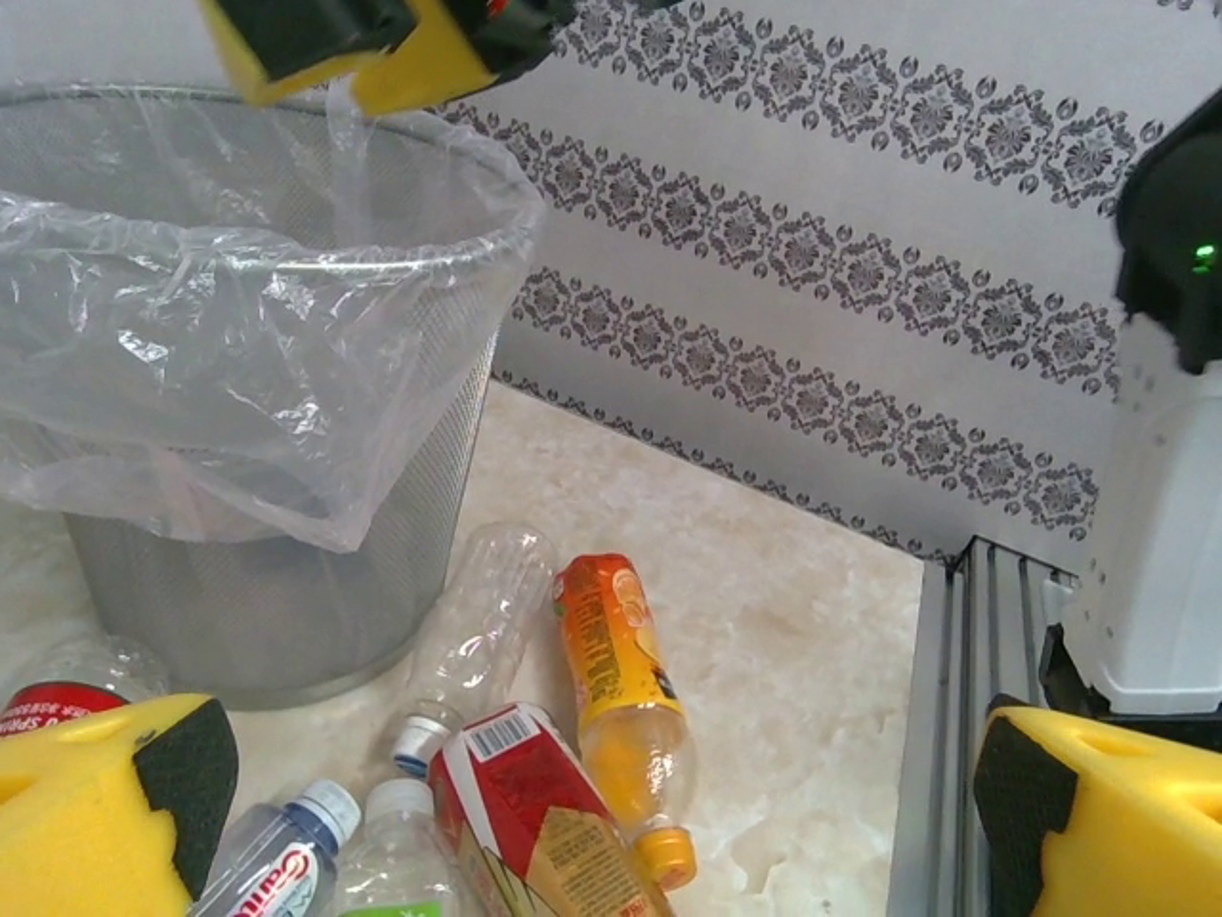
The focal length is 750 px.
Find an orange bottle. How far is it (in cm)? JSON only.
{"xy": [638, 753], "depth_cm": 39.8}
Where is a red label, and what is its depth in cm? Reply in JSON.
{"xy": [52, 702], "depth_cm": 33.8}
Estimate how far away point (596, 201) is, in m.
0.735
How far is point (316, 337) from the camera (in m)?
0.257
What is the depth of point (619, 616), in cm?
45.9
